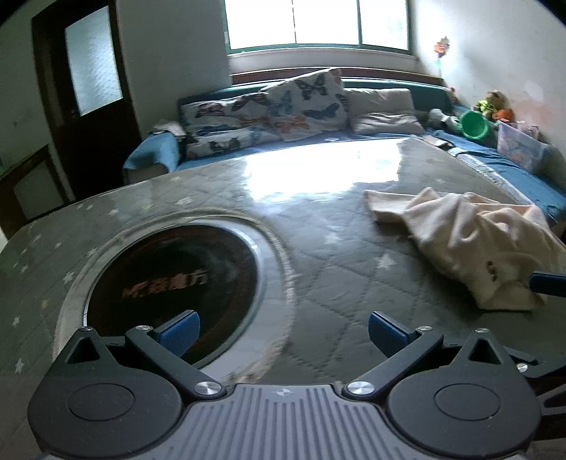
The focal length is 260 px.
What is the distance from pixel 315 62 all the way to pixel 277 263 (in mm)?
2588

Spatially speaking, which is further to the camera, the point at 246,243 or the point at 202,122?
the point at 202,122

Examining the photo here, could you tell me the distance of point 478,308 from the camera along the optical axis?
0.206m

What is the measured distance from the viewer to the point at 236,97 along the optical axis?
1.554 metres

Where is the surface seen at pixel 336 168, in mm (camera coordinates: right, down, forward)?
(93, -148, 449)

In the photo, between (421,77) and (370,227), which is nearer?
(370,227)

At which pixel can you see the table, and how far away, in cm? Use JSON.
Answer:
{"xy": [336, 275], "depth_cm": 26.0}

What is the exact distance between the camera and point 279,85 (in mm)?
1522

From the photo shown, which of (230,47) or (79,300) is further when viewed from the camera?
(230,47)

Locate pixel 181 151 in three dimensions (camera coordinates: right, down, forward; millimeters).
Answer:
(-653, -625, 1492)

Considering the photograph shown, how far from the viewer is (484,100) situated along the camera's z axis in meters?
1.415

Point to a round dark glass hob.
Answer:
[169, 279]

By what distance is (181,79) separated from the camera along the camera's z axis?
4.975ft

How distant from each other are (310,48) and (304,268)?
2617 millimetres

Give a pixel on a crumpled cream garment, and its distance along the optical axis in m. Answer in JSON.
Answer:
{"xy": [471, 241], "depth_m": 0.212}

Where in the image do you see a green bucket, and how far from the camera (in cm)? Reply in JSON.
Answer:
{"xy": [475, 124], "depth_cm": 145.8}

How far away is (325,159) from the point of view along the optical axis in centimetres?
48.5

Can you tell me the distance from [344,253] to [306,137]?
148.7 cm

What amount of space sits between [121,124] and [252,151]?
132.9cm

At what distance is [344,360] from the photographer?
0.192 meters

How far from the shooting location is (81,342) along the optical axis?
0.231ft
